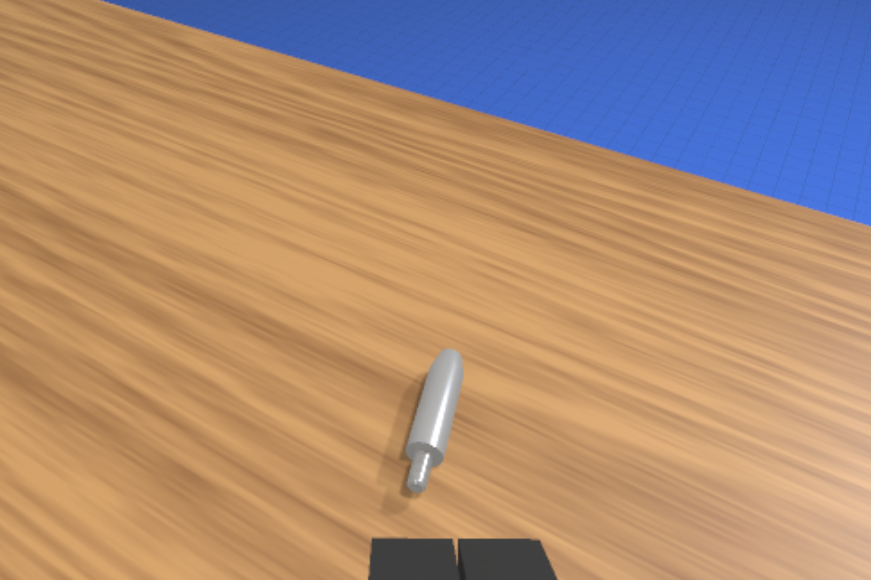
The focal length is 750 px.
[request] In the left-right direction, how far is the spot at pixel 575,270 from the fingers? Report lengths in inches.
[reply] right by 2.3
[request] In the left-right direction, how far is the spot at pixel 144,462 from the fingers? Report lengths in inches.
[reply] left by 3.3
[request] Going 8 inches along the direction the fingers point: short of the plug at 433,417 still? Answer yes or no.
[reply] No.
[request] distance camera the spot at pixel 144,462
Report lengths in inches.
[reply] 8.6
